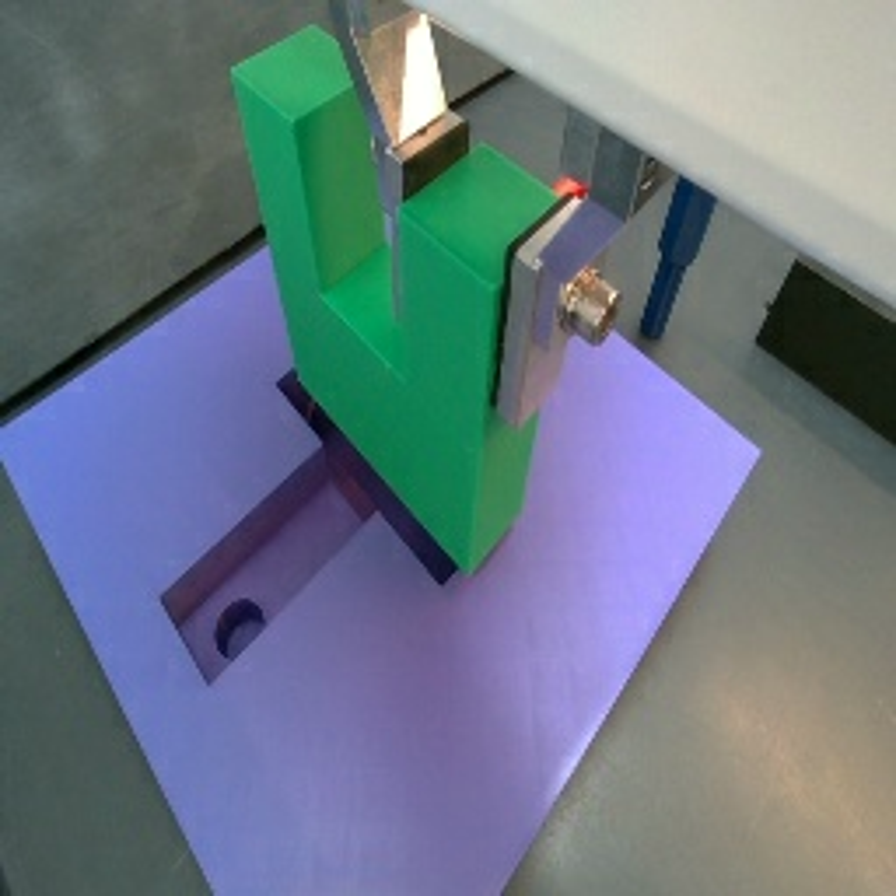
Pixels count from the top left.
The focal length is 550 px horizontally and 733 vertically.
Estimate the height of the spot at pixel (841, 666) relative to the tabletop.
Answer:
It's 0.0 inches up.
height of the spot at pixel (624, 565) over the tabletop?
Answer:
It's 2.1 inches up.
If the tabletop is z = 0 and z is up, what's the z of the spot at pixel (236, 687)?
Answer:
Its height is 2.1 inches.
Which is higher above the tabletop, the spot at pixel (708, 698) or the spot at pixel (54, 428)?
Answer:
The spot at pixel (54, 428) is higher.
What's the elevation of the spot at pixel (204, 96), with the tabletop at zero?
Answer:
It's 2.3 inches up.
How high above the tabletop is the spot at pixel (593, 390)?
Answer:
Its height is 2.1 inches.
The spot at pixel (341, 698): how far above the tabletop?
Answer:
It's 2.1 inches up.
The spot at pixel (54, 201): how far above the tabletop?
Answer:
Its height is 2.0 inches.
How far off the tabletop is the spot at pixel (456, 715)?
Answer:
It's 2.1 inches up.
